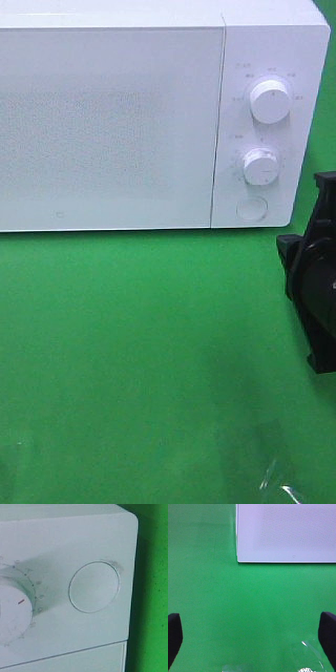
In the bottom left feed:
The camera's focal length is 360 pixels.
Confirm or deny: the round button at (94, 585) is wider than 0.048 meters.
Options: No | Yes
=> No
